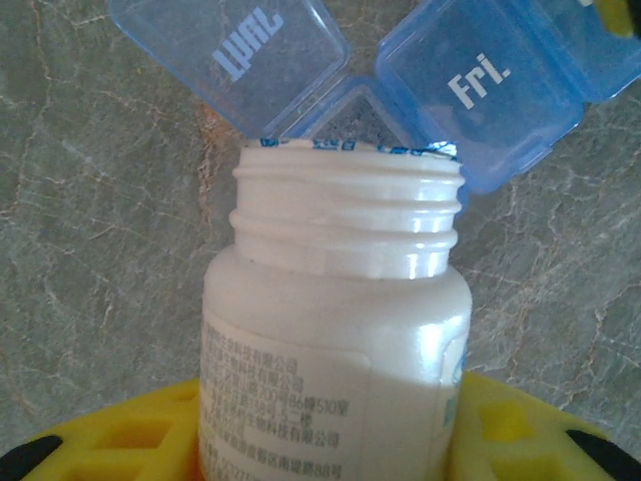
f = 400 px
> Need depth of pixel x=102, y=280 from the camera. Answer in mm.
About 125 mm
> What's the range from the camera to pixel x=150, y=307 (mm)?
About 126 mm
> From where the camera stands, is pixel x=43, y=362 or pixel x=531, y=309 closer?
Pixel x=531, y=309
